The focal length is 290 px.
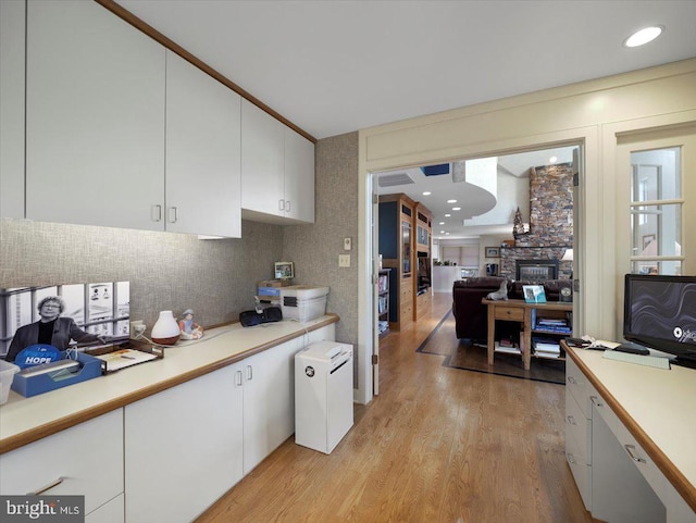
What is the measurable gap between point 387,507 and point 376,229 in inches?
80.2

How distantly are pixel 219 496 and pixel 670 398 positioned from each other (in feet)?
6.66

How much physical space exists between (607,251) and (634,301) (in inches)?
14.1

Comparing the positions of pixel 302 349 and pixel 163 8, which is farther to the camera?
pixel 302 349

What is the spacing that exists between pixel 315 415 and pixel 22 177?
1854 millimetres

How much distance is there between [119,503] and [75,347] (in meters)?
0.71

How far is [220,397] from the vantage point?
1480 mm

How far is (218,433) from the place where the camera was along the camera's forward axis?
146cm

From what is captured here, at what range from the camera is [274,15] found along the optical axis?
53.2 inches

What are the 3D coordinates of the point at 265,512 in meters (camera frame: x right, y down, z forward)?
(-0.41, 1.26, 1.44)

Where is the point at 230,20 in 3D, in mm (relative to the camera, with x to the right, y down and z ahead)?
(-566, -1158, 1375)

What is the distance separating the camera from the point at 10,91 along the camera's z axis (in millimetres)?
994

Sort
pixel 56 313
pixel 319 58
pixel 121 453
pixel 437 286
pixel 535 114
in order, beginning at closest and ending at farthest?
1. pixel 121 453
2. pixel 56 313
3. pixel 319 58
4. pixel 535 114
5. pixel 437 286

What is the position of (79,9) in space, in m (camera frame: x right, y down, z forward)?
(-1.09, -1.03, 1.17)

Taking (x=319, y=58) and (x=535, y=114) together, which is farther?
(x=535, y=114)

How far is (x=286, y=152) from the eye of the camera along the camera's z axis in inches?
92.0

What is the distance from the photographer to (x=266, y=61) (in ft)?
5.45

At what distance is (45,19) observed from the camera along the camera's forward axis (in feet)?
3.52

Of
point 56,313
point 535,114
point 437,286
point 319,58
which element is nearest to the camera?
point 56,313

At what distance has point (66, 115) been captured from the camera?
3.68ft

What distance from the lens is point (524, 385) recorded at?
9.59ft

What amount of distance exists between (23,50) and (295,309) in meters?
1.87

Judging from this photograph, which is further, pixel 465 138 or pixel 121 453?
pixel 465 138
